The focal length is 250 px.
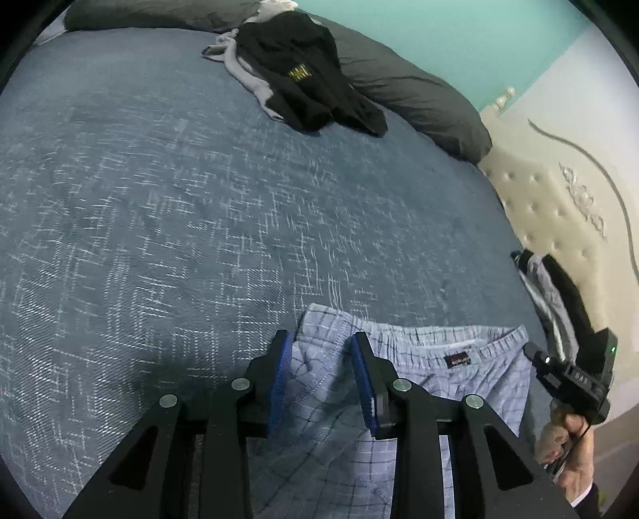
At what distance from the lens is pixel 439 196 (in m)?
0.455

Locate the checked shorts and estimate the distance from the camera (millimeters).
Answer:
(419,359), 174 millimeters

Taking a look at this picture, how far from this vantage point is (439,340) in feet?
0.657

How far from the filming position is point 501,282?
0.430m

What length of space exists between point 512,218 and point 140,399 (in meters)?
1.230

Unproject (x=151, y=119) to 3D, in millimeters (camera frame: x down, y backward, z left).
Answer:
(-141, -154, 157)

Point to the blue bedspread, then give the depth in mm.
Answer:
(179, 208), 135 mm

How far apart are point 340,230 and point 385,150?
12.13 inches

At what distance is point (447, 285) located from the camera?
0.276 meters

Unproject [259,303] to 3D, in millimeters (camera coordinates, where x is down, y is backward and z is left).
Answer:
(18, -138, 36)

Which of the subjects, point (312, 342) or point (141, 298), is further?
point (312, 342)

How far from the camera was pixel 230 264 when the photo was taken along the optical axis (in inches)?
5.45

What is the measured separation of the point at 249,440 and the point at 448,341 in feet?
0.622

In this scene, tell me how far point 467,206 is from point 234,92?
60.2 centimetres

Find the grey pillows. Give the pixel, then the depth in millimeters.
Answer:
(411, 100), 661 millimeters

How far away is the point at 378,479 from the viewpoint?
3.99 inches

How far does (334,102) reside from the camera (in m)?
0.306

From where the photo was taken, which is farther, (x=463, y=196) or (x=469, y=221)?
(x=463, y=196)

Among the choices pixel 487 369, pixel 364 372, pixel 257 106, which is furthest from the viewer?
pixel 257 106

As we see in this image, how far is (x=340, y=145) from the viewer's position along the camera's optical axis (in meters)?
0.319
